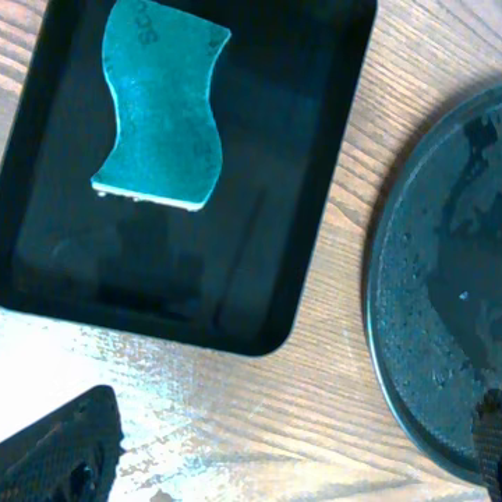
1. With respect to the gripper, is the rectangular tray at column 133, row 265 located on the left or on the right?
Left
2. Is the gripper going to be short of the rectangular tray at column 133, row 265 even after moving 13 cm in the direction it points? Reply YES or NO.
YES
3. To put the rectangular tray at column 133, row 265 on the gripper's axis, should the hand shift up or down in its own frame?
Down
